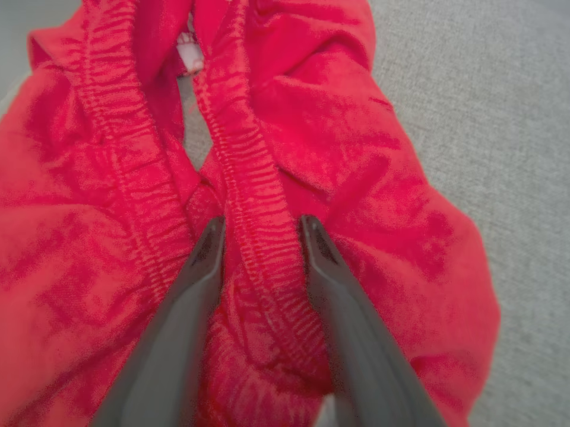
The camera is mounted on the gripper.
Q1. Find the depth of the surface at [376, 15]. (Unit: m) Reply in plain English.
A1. Relative to the camera, the surface at [376, 15] sits at a depth of 0.12 m.

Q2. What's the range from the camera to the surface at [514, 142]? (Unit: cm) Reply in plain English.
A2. In this image, the depth of the surface at [514, 142] is roughly 10 cm.

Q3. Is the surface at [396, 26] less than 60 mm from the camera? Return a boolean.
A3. false

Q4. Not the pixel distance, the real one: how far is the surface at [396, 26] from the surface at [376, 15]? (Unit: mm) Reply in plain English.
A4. The distance of the surface at [396, 26] from the surface at [376, 15] is about 10 mm.

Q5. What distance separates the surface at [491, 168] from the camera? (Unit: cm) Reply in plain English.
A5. The camera sees the surface at [491, 168] at a depth of 10 cm.

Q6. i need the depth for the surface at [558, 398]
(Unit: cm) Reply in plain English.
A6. The distance between the lens and the surface at [558, 398] is 8 cm.

